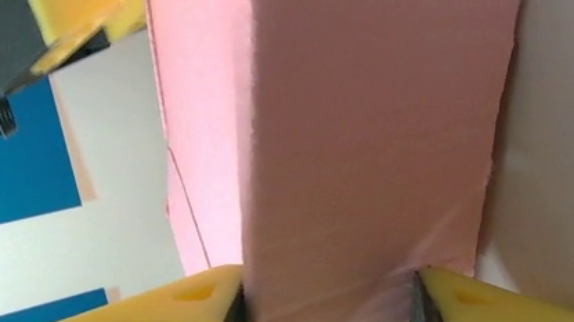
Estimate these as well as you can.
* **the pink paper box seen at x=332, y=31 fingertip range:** 5.1 cm
